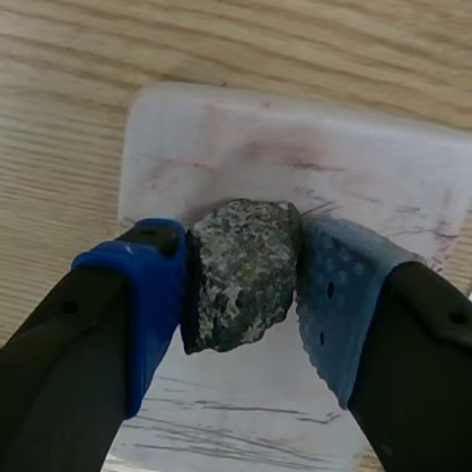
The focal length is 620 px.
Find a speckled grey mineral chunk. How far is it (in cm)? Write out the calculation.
Position in the image: (243, 247)
Edge pixels: (189, 274), (294, 282)
Apparent size = sqrt((294 - 189)^2 + (282 - 274)^2) = 105 px
Physical size: about 2.1 cm
Distance = focal length * physical size / apparent size = 620 * 2.1 / 105 = 12.4 cm
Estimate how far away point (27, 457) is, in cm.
7.8
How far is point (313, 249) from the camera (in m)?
0.12
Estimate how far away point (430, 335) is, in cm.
9.6
